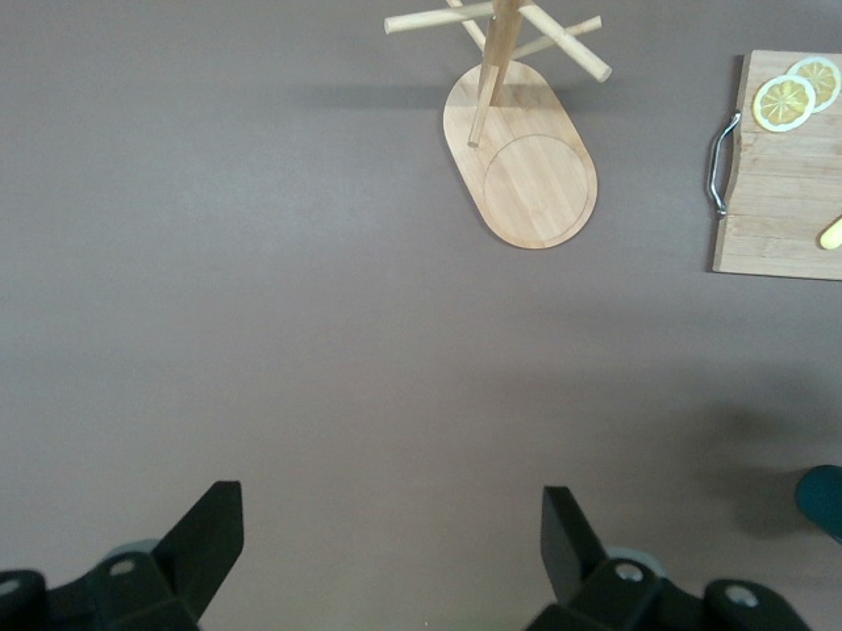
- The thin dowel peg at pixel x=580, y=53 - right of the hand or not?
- yes
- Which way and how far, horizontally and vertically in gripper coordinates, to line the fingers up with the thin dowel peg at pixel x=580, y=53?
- right by 107 mm; up by 215 mm
